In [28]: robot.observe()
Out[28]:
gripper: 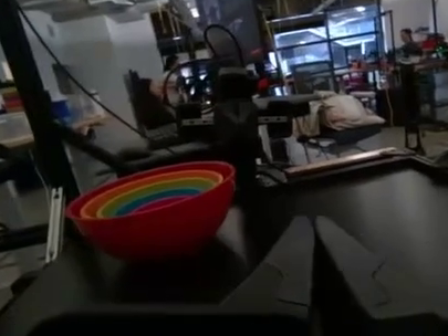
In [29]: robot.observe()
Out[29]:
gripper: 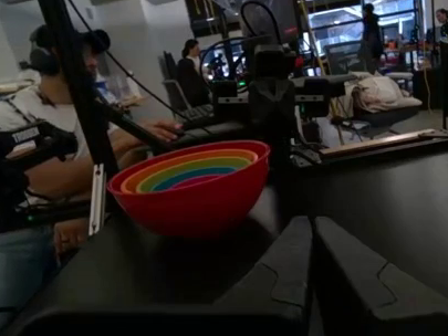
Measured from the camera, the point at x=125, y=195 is 49 centimetres away.
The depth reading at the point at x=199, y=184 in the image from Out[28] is 64 centimetres.
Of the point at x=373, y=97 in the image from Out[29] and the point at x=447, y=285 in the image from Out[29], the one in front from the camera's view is the point at x=447, y=285 in the image from Out[29].
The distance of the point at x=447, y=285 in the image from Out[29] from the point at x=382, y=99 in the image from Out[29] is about 253 centimetres.
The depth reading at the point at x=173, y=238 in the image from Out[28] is 49 centimetres.
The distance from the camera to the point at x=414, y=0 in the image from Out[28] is 467 centimetres.
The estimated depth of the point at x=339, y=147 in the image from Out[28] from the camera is 277 centimetres.
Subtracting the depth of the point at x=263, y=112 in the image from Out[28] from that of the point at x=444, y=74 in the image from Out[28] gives 319 centimetres.
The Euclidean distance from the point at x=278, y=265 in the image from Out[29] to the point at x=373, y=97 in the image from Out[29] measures 282 centimetres.
